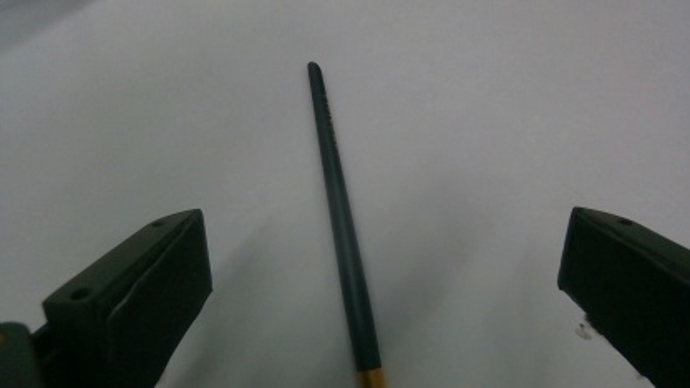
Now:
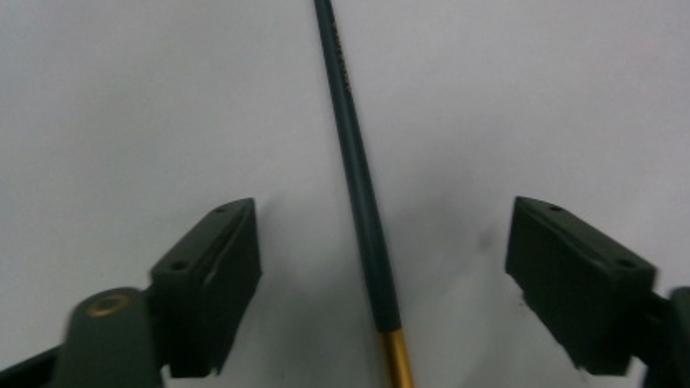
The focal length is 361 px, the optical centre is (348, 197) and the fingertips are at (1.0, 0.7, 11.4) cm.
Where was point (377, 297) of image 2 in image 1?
[357, 335]
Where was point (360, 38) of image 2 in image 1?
[349, 109]
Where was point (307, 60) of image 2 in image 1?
[301, 124]
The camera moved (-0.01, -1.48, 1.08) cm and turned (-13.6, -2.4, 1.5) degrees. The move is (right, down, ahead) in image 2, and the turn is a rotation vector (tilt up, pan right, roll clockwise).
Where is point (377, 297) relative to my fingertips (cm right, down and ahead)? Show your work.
Same point in image 1: (357, 335)
Lens distortion: small
Corrected for the turn = (357, 335) rotated by (13.6, 2.4, -1.5) degrees = (374, 243)
Disparity in y = 243 - 297 = -54 px
Pixels from centre = 243 - 197 = 46 px
Depth = (focal length * move down - pixels from centre * move ahead) / disparity = (361 * (-1.48) - 46 * 1.08) / (-54) = (-534.28 - 49.68) / (-54) = -583.96 / (-54) = 10.8 cm
Right of the camera = (x - centre x) * depth / focal length = (377 - 348) * 10.8 / 361 = 0.9 cm
Down from the camera = (y - centre y) * depth / focal length = (297 - 197) * 10.8 / 361 = 3.0 cm
Offset = (right, down, depth) - fingertips = (0.9, 3.0, 10.8) - (1.0, 0.7, 11.4) = (-0.1, 2.3, -0.6) cm
Between the fingers? no
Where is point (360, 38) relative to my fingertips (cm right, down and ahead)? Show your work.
Same point in image 1: (349, 109)
Lens distortion: small
Corrected for the turn = (349, 109) rotated by (13.6, 2.4, -1.5) degrees = (361, 10)
Disparity in y = 10 - 38 = -28 px
Pixels from centre = 10 - 197 = -187 px
Depth = (focal length * move down - pixels from centre * move ahead) / disparity = (361 * (-1.48) - (-187) * 1.08) / (-28) = (-534.28 - (-201.96)) / (-28) = -332.32 / (-28) = 11.9 cm
Right of the camera = (x - centre x) * depth / focal length = (360 - 348) * 11.9 / 361 = 0.4 cm
Down from the camera = (y - centre y) * depth / focal length = (38 - 197) * 11.9 / 361 = -5.2 cm
Offset = (right, down, depth) - fingertips = (0.4, -5.2, 11.9) - (1.0, 0.7, 11.4) = (-0.6, -5.9, 0.5) cm
Between the fingers? no
